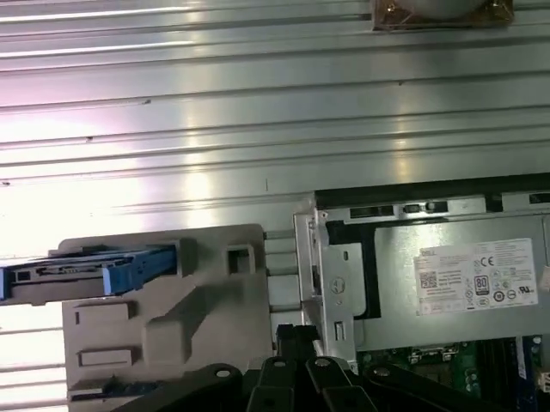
- quick q: the surface at <187, 173> under 290 millimetres from the cam? Answer in JSON.
- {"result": false}
- quick q: the surface at <281, 295> under 600 millimetres from the cam? Answer in JSON.
- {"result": true}
- quick q: the surface at <475, 73> under 700 millimetres from the cam? Answer in JSON.
- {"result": true}
